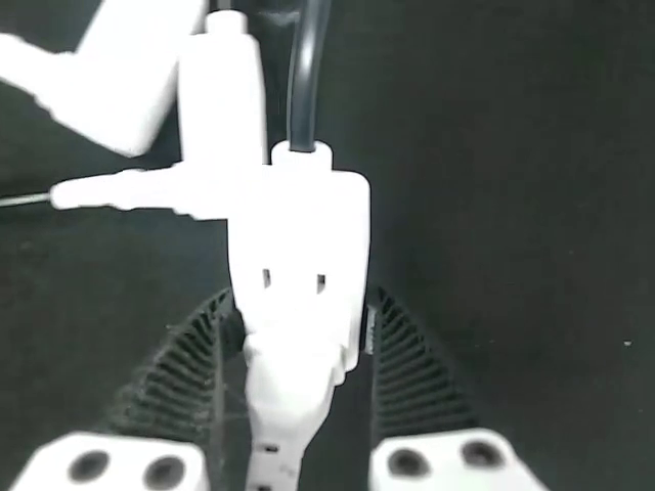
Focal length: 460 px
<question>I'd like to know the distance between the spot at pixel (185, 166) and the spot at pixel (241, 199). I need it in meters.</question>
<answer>roughly 0.031 meters</answer>
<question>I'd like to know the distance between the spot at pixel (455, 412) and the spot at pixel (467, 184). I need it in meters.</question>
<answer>roughly 0.102 meters</answer>
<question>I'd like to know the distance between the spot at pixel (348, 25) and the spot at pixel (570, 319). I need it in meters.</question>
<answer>roughly 0.140 meters</answer>
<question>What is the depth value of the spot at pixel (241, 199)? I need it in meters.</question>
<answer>Somewhere near 0.112 meters.</answer>
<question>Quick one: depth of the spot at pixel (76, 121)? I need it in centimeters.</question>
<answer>13.6 centimeters from the camera.</answer>
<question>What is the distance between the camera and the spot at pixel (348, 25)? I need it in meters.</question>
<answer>0.154 meters, roughly.</answer>
